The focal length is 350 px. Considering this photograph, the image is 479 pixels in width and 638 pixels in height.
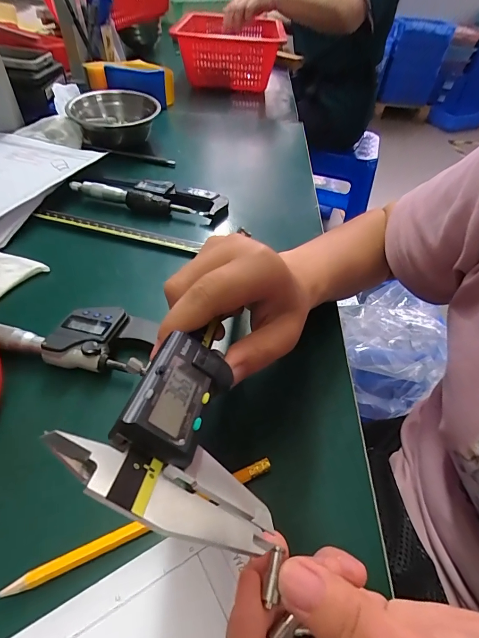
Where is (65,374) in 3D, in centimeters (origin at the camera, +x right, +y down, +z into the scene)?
(-12.9, 4.1, 25.8)

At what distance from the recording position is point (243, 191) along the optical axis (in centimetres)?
79.3

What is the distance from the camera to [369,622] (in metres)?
0.113

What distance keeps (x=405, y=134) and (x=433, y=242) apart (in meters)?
2.519

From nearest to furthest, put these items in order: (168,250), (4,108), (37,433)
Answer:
1. (37,433)
2. (168,250)
3. (4,108)

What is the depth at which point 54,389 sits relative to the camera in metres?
0.253

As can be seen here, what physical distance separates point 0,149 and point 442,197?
509 mm

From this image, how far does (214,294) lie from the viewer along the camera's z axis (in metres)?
0.171

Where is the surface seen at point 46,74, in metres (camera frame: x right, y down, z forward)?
(-0.265, -0.336, 0.479)

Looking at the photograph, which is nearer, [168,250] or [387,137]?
[168,250]

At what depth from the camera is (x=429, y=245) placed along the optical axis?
25.4 cm

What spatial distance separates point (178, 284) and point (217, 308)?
26 millimetres

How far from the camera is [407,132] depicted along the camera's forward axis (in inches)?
89.87

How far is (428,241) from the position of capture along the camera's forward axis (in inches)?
10.02

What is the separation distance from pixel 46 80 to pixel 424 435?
63.7 cm

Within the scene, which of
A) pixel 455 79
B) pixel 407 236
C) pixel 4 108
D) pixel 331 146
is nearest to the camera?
pixel 407 236

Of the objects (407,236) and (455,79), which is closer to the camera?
(407,236)

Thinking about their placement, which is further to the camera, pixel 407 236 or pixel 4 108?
pixel 4 108

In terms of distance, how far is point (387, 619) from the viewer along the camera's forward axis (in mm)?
114

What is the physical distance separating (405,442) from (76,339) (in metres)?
0.305

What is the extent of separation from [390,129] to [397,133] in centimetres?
5.3

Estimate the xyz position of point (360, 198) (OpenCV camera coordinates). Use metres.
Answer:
(0.456, -0.454, 1.315)

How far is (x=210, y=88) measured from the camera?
72.1cm
